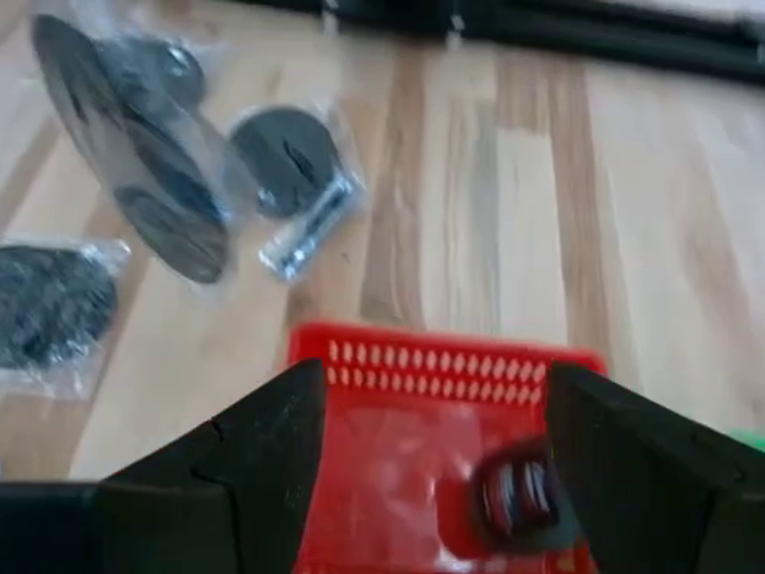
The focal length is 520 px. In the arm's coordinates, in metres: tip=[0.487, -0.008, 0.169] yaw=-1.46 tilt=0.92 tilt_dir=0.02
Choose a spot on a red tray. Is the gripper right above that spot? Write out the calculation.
Red tray: pixel (437, 397)
Spot straight below the gripper: (365, 511)
Gap right in the image: about 0.038 m
Gap up in the image: about 0.059 m
Image right, in the arm's axes = (cos(yaw), sin(yaw)) = (cos(-1.46), sin(-1.46)) = (0.111, -0.994)
Image up, in the arm's axes = (-sin(yaw), cos(yaw)) = (0.994, 0.111)
Move = gap right * image right + gap up * image up = 0.038 * (0.111, -0.994) + 0.059 * (0.994, 0.111) = (0.063, -0.031) m
Goal = tip + move = (0.487, -0.008) + (0.063, -0.031) = (0.550, -0.039) m
Distance to move = sqrt(0.063^2 + (-0.031)^2) = 0.070 m
Lined up (within 0.02 m)? 0.070 >= 0.02, so no
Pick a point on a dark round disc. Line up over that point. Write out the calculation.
Dark round disc: pixel (19, 310)
Spot straight below the gripper: (365, 511)
Gap right in the image: about -0.195 m
Gap up in the image: about 0.097 m
Image right, in the arm's axes = (cos(yaw), sin(yaw)) = (cos(-1.46), sin(-1.46)) = (0.111, -0.994)
Image up, in the arm's axes = (-sin(yaw), cos(yaw)) = (0.994, 0.111)
Move = gap right * image right + gap up * image up = -0.195 * (0.111, -0.994) + 0.097 * (0.994, 0.111) = (0.075, 0.205) m
Goal = tip + move = (0.487, -0.008) + (0.075, 0.205) = (0.562, 0.197) m
Distance to move = sqrt(0.075^2 + 0.205^2) = 0.218 m
Lined up before the move (within 0.02 m)? 0.218 >= 0.02, so no
